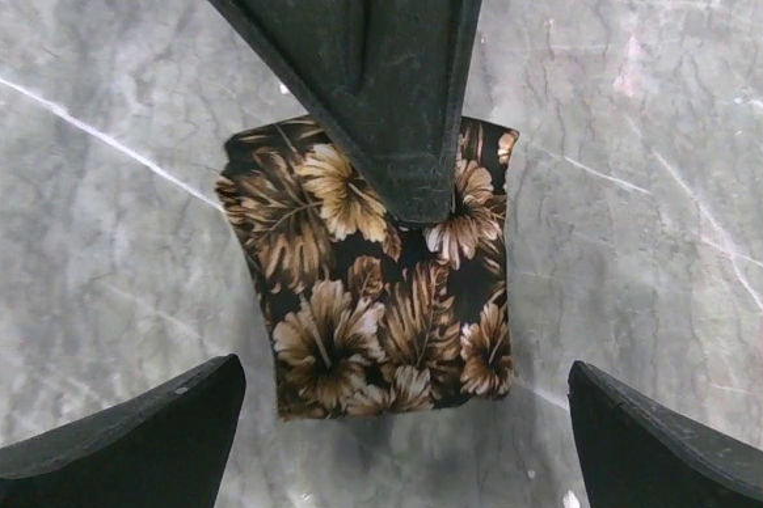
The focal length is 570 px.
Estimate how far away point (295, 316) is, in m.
0.13
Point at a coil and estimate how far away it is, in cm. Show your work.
Location: (378, 297)
Edges: (248, 266), (506, 271)
Size in the image = √((506 − 248)² + (271 − 266)²) = 258 px
Actual size ≈ 6.1 cm
Depth = focal length × actual size / size in the image = 570 × 6.1 / 258 = 13.5 cm
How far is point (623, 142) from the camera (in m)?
0.20
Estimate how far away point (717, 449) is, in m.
0.09
